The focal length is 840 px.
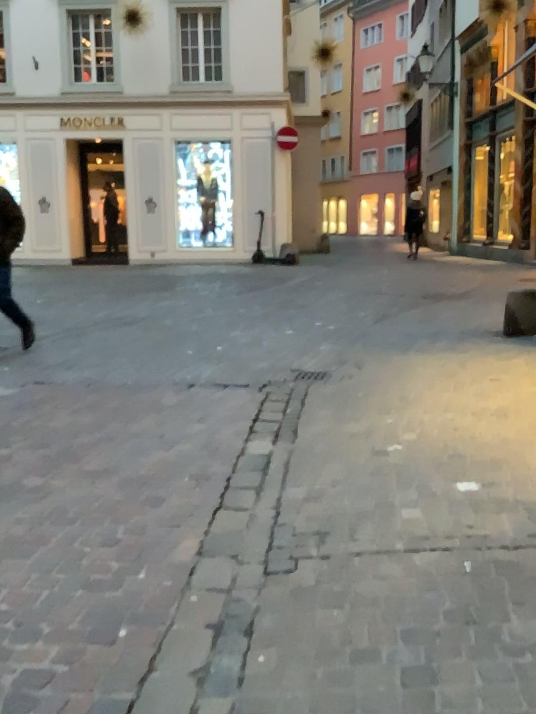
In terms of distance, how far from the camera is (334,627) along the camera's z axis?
2.49 meters

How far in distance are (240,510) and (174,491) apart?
37 cm

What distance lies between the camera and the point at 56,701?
2161 millimetres

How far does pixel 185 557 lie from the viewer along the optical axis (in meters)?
3.02

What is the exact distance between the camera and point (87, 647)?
2.42 meters

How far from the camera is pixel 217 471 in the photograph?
3924 millimetres

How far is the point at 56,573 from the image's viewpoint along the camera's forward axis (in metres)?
2.89

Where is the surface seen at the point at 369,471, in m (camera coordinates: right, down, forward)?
(0.47, 0.53, 3.84)

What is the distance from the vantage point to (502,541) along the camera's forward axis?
2.98m

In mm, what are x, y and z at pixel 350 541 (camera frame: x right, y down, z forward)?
(302, 681, 3081)

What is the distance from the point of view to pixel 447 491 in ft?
11.6

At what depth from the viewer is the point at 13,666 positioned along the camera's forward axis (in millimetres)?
2319

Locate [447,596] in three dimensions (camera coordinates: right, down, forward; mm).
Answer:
(563, 750, 2610)
